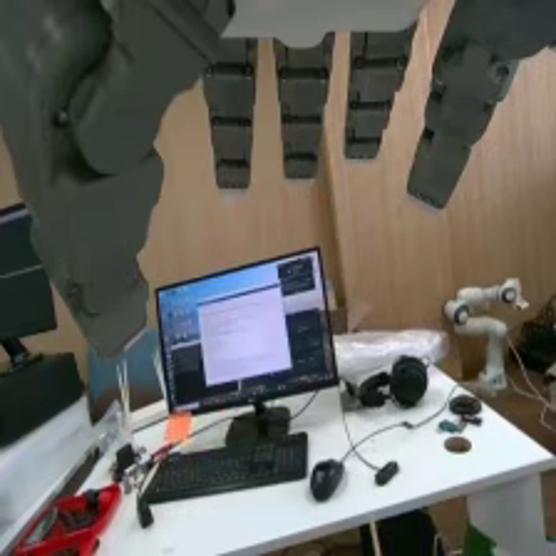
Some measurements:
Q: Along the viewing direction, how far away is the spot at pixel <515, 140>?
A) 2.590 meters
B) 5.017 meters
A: A
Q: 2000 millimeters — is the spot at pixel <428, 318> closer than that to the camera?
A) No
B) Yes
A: A
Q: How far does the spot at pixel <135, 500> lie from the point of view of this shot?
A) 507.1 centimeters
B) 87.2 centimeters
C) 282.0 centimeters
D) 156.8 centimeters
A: B
